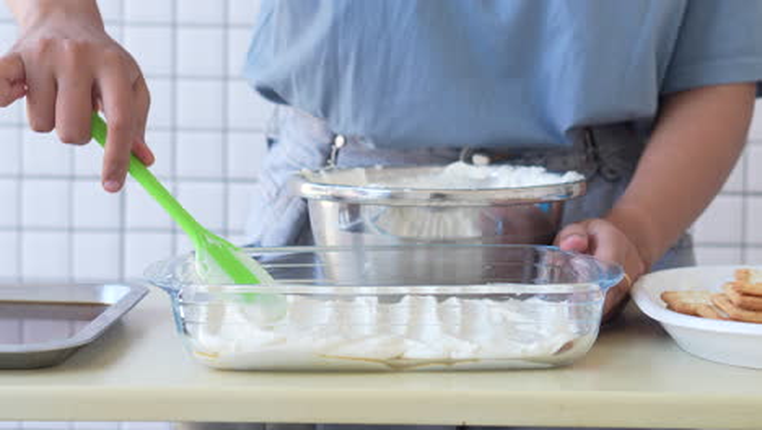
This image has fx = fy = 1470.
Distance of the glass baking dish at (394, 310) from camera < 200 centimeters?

yep

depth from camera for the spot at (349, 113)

137.4 centimeters

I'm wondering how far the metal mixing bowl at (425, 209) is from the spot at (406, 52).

24.5 centimeters

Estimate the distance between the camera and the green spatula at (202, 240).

110.3 centimeters

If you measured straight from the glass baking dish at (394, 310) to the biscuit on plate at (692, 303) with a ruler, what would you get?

23.7 centimeters

